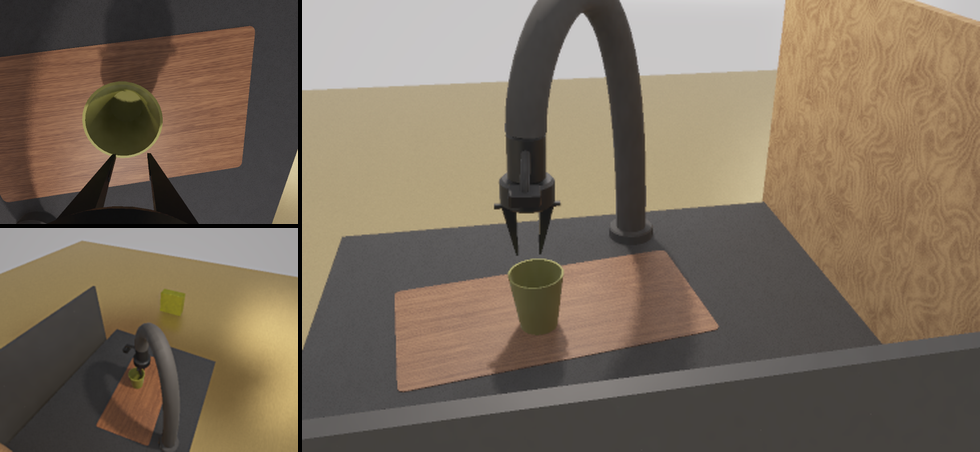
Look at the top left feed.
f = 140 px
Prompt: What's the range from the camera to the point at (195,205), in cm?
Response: I'd say 32.1 cm.

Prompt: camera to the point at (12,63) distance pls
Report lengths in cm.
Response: The point at (12,63) sits about 21.2 cm away.

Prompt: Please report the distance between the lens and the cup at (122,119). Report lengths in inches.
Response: I'd say 9.8 in.

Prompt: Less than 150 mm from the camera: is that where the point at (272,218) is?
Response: nope

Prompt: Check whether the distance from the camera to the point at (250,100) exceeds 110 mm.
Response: yep

